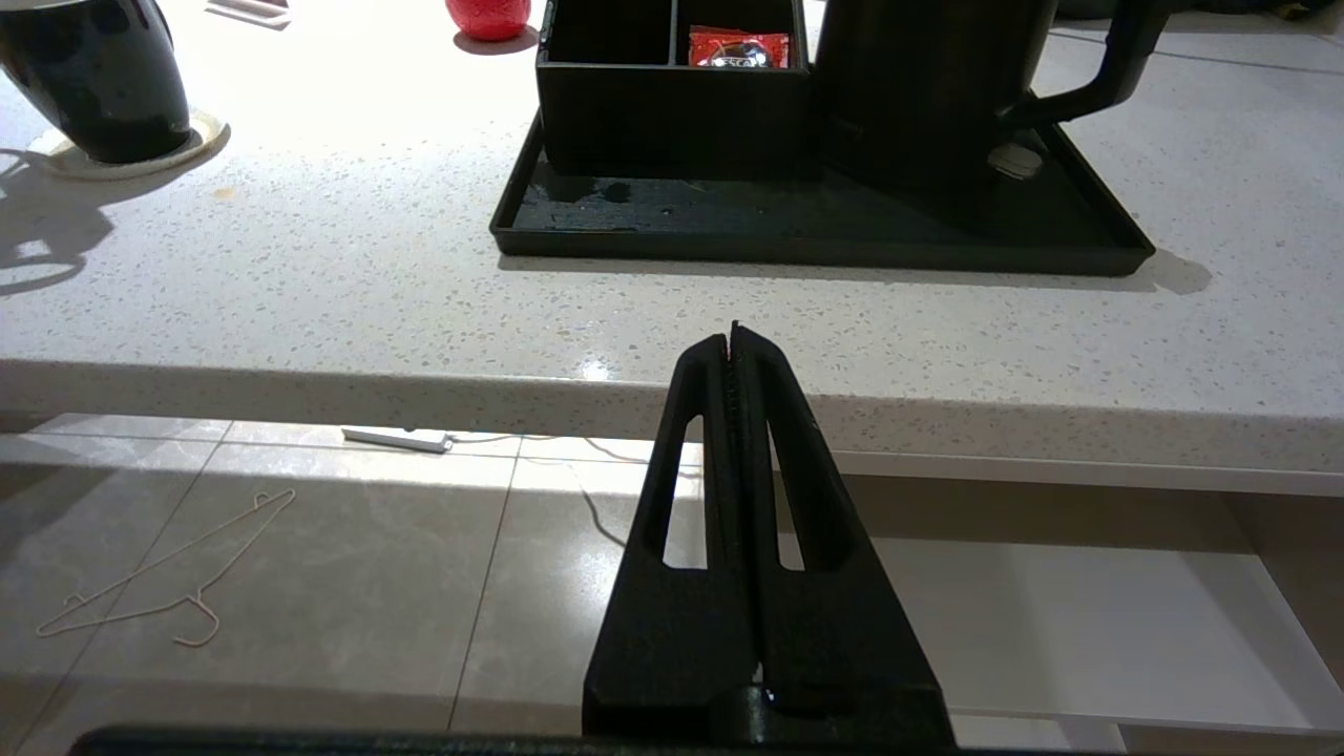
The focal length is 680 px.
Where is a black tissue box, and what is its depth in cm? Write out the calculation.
Pixel: (646, 117)
Opposite edges: (539, 89), (807, 89)
Span in the image = 807 - 539 = 268 px
True span ≈ 15.7 cm
Depth = focal length · true span / span in the image = 680 · 15.7 / 268 = 39.8 cm
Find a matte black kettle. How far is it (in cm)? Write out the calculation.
Pixel: (926, 64)
Opposite edges: (816, 93), (1130, 93)
Span in the image = 1130 - 816 = 314 px
True span ≈ 16.5 cm
Depth = focal length · true span / span in the image = 680 · 16.5 / 314 = 35.7 cm
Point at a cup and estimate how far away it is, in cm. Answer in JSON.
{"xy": [86, 48], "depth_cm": 38.4}
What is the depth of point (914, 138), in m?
0.396
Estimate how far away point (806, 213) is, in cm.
38.0
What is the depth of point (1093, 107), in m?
0.352
